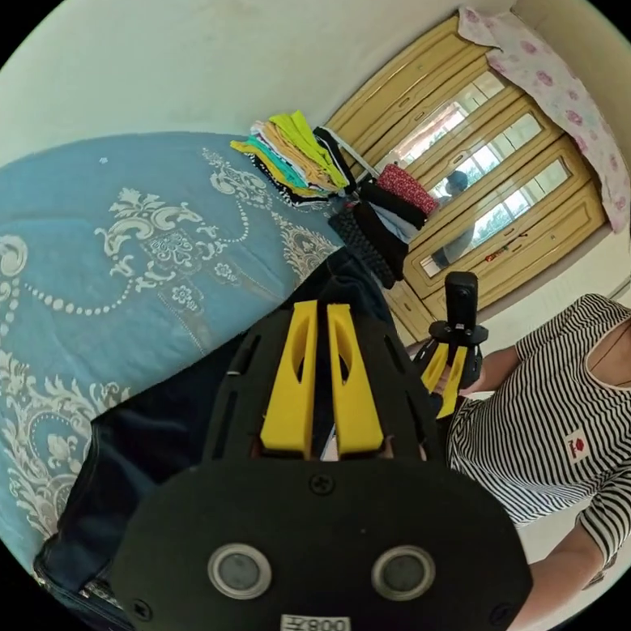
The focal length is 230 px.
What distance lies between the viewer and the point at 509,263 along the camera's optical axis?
161.6 cm

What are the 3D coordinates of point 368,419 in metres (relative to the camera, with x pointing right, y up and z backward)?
(0.017, -0.034, -0.069)

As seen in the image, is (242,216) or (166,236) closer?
(166,236)

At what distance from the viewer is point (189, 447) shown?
30.4 cm

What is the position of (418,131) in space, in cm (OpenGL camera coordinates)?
(80.3, 145.2, -132.8)

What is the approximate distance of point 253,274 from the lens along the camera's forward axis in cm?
64.1

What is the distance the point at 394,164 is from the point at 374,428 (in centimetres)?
168.8

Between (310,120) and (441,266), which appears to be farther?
(441,266)

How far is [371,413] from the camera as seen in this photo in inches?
2.76

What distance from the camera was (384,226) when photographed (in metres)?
1.293

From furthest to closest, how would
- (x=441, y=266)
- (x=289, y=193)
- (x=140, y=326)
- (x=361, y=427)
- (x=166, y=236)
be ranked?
1. (x=441, y=266)
2. (x=289, y=193)
3. (x=166, y=236)
4. (x=140, y=326)
5. (x=361, y=427)

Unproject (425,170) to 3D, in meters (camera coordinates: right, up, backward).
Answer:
(0.898, 1.190, -1.510)

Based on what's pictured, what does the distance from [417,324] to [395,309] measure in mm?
330

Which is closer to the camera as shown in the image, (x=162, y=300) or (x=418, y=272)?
(x=162, y=300)

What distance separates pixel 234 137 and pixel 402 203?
43.27 inches

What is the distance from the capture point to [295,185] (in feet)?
3.142

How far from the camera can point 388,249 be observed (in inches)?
46.05

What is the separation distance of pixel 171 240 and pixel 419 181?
187.8 centimetres

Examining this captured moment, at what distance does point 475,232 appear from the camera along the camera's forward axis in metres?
1.642

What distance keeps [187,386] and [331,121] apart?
2.099 m

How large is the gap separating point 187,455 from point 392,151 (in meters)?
2.138

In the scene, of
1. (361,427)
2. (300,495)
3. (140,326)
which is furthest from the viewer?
(140,326)

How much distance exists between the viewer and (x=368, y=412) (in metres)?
0.070
